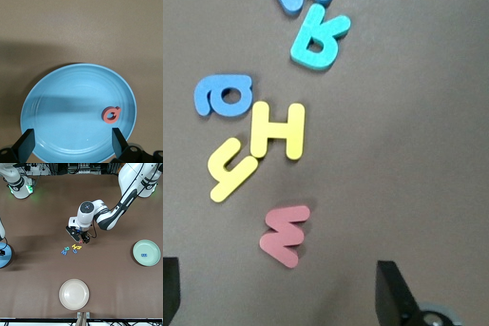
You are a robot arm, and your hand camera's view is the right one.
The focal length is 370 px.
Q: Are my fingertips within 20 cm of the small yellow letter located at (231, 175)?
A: Yes
